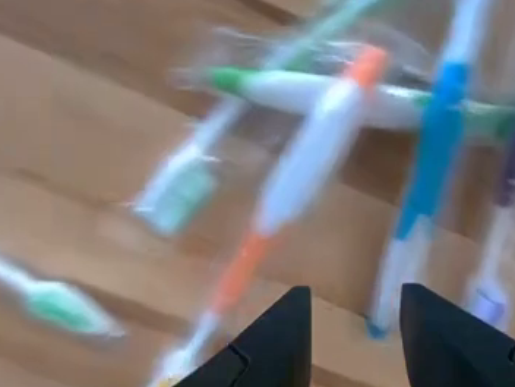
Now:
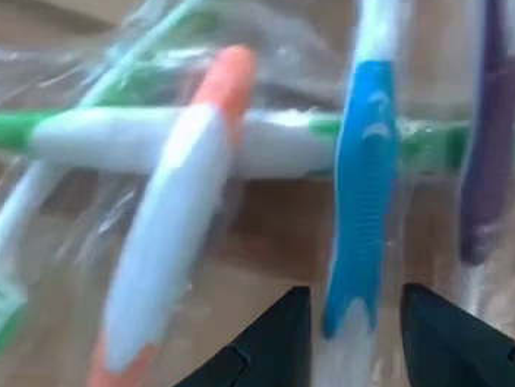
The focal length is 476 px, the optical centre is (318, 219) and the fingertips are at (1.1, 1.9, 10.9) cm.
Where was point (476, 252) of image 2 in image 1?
[508, 199]
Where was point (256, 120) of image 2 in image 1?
[381, 91]
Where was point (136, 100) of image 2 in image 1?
[307, 69]
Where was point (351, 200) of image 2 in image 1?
[427, 153]
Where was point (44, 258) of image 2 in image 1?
[232, 160]
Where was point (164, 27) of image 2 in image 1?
[328, 25]
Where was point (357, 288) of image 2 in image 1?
[422, 210]
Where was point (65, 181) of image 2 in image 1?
[250, 114]
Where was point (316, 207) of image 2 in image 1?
[407, 153]
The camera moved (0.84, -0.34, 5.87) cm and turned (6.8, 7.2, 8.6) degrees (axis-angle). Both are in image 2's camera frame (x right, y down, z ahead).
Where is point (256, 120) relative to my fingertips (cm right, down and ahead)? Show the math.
In image 1: (381, 91)
Lens distortion: small
Corrected for the turn = (381, 91) rotated by (-6.8, -7.2, -8.6) degrees = (305, 147)
Shift in x = 305 − 256 = 49 px
Pixels from centre = 305 − 318 = -13 px
Depth = (focal length × move right − pixels from centre × move ahead) ÷ shift = (476 × 0.84 − (-13) × 5.87) ÷ 49 = (399.84 − (-76.31)) ÷ 49 = 476.15 ÷ 49 = 9.7 cm
Right of the camera = (x − centre x) × depth ÷ focal length = (256 − 318) × 9.7 ÷ 476 = -1.3 cm
Down from the camera = (y − centre y) × depth ÷ focal length = (120 − 219) × 9.7 ÷ 476 = -2.0 cm
Offset = (right, down, depth) − fingertips = (-1.3, -2.0, 9.7) − (1.1, 1.9, 10.9) = (-2.4, -3.9, -1.2) cm
Would the fingertips close on that exact spot? no
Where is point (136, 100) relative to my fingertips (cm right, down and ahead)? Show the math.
In image 1: (307, 69)
Lens distortion: small
Corrected for the turn = (307, 69) rotated by (-6.8, -7.2, -8.6) degrees = (230, 135)
Shift in x = 230 − 136 = 94 px
Pixels from centre = 230 − 318 = -88 px
Depth = (focal length × move right − pixels from centre × move ahead) ÷ shift = (476 × 0.84 − (-88) × 5.87) ÷ 94 = (399.84 − (-516.56)) ÷ 94 = 916.4 ÷ 94 = 9.7 cm
Right of the camera = (x − centre x) × depth ÷ focal length = (136 − 318) × 9.7 ÷ 476 = -3.7 cm
Down from the camera = (y − centre y) × depth ÷ focal length = (100 − 219) × 9.7 ÷ 476 = -2.4 cm
Offset = (right, down, depth) − fingertips = (-3.7, -2.4, 9.7) − (1.1, 1.9, 10.9) = (-4.8, -4.3, -1.2) cm
Would the fingertips close on that exact spot? no
